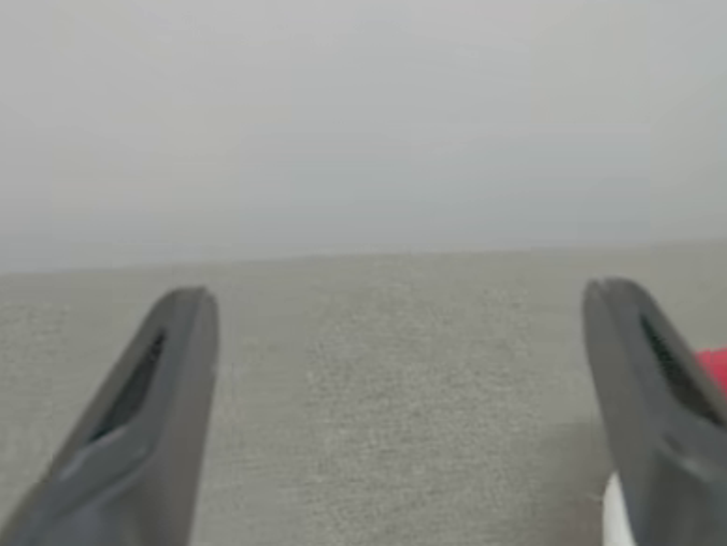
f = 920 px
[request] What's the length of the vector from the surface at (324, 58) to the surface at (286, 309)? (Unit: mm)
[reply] 193
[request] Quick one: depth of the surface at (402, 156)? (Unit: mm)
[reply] 605
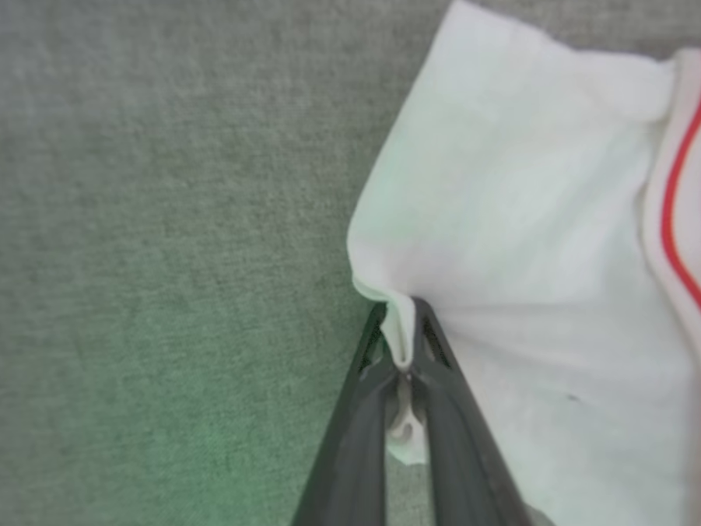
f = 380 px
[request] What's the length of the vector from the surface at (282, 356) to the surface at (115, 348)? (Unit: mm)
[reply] 35
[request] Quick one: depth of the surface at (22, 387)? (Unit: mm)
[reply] 90
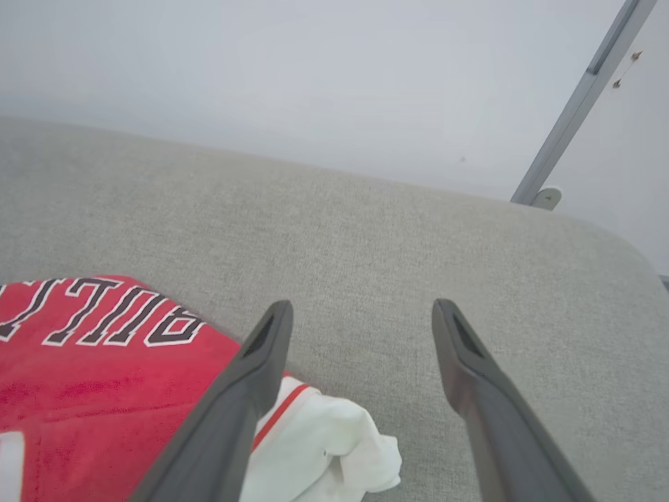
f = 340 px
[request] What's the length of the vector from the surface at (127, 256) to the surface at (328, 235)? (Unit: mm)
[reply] 169
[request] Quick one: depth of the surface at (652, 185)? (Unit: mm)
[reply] 588
